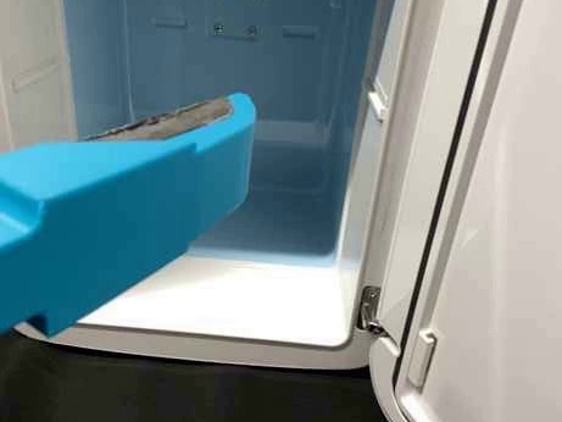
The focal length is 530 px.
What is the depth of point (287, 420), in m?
0.34
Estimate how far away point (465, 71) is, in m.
0.24
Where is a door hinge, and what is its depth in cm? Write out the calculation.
Pixel: (371, 294)
Edges: (367, 287), (371, 332)
Apparent size = sqrt((371 - 367)^2 + (332 - 287)^2) = 45 px
Physical size ≈ 2.7 cm
Distance = focal length * physical size / apparent size = 530 * 2.7 / 45 = 31.8 cm
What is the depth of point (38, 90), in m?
0.33
